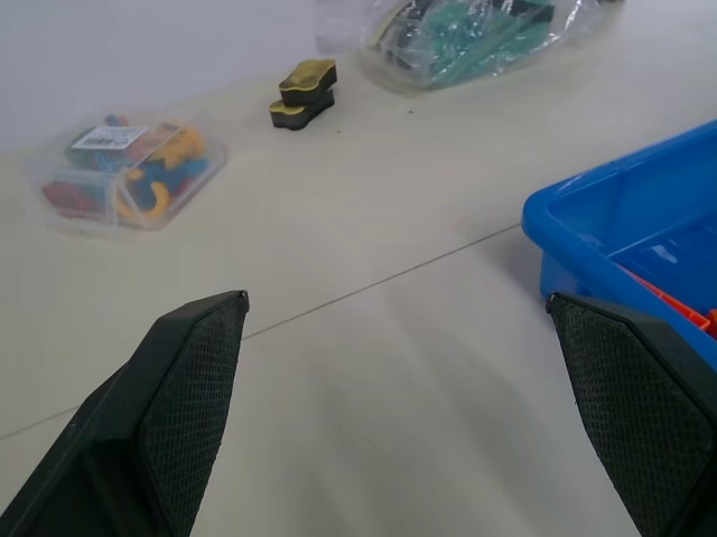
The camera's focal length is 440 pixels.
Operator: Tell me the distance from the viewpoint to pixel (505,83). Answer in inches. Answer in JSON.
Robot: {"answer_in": 16.0}
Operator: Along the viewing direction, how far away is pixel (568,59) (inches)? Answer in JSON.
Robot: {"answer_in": 16.7}
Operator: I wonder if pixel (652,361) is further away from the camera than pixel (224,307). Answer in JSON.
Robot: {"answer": false}
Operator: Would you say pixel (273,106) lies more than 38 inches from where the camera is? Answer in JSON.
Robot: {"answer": false}
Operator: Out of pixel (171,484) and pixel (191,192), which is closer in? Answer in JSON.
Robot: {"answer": "pixel (171,484)"}
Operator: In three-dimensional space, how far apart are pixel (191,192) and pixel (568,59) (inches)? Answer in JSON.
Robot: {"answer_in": 14.7}
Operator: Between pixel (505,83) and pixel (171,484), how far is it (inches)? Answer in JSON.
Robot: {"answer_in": 17.1}
